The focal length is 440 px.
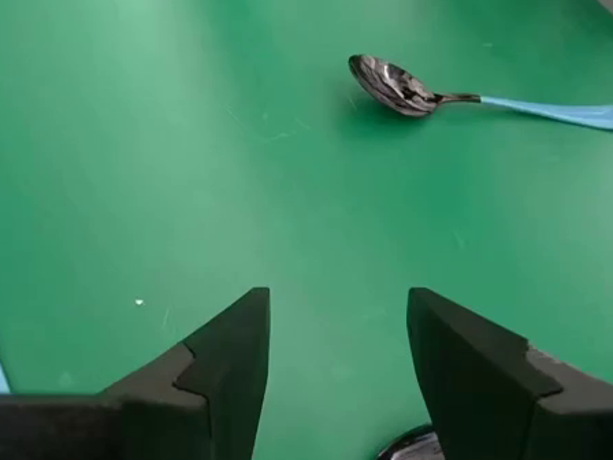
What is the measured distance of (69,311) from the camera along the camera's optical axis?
0.20m

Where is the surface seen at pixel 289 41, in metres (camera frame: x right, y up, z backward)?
(-0.012, 0.127, -0.297)

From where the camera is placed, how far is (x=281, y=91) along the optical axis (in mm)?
275

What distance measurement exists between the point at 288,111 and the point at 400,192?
0.08 m

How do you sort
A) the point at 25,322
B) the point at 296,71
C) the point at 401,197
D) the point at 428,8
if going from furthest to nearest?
the point at 428,8
the point at 296,71
the point at 401,197
the point at 25,322

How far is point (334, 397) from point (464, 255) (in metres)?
0.10

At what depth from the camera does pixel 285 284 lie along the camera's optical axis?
0.711 feet

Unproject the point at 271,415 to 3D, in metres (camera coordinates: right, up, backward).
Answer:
(-0.015, -0.079, -0.188)

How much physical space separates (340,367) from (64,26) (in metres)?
0.27

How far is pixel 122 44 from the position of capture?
27.4 centimetres

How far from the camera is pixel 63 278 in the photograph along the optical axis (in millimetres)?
202

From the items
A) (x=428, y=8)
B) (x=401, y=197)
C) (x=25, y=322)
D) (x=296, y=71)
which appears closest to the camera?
(x=25, y=322)

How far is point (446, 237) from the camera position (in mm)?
242

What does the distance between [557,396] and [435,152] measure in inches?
8.89

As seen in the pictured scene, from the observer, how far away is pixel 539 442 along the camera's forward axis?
59 mm

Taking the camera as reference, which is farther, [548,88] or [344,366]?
[548,88]

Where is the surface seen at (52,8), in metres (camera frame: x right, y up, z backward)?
(-0.165, 0.144, -0.281)

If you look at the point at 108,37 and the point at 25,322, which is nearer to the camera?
the point at 25,322

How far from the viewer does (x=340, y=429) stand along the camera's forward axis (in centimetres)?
19.0

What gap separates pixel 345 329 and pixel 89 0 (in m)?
0.27

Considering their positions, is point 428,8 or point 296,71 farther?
point 428,8

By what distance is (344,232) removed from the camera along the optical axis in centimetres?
23.5

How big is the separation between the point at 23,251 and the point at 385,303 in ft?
0.57
